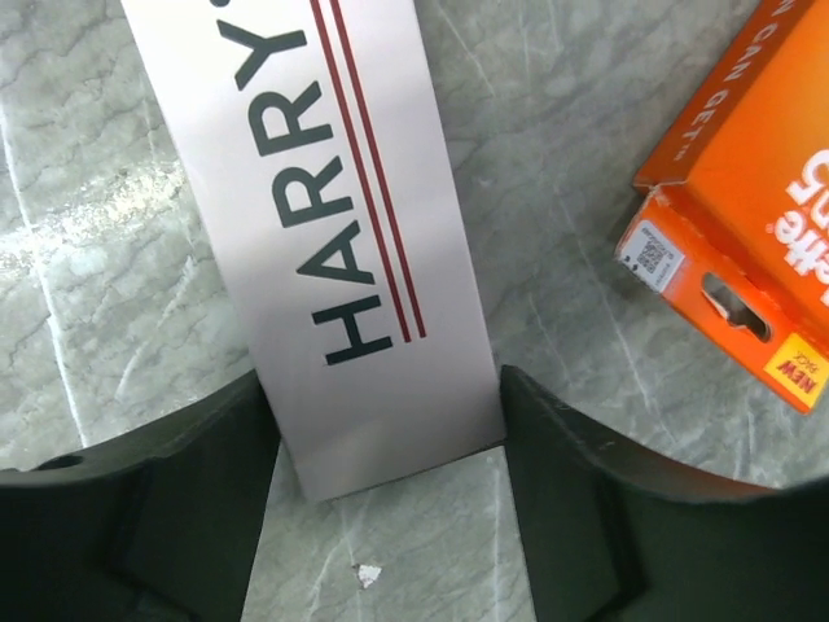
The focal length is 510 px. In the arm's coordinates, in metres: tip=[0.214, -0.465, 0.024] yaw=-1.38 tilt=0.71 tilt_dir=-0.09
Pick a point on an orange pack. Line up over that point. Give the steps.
Orange pack: pixel (727, 236)
Going straight down, the gripper lands at: (392, 374)
Gap right in the picture ≈ 0.097 m
Gap up in the picture ≈ 0.041 m
Picture right, in the arm's axes = (cos(yaw), sin(yaw)) = (cos(-1.38), sin(-1.38)) = (0.190, -0.982)
Picture up, in the arm's axes = (-sin(yaw), cos(yaw)) = (0.982, 0.190)
Move = gap right * picture right + gap up * picture up = 0.097 * (0.190, -0.982) + 0.041 * (0.982, 0.190) = (0.059, -0.087) m
New position = tip + move = (0.214, -0.465) + (0.059, -0.087) = (0.273, -0.552) m
Distance to move = sqrt(0.059^2 + (-0.087)^2) = 0.105 m
Lined up already (within 0.02 m)? 0.105 >= 0.02, so no
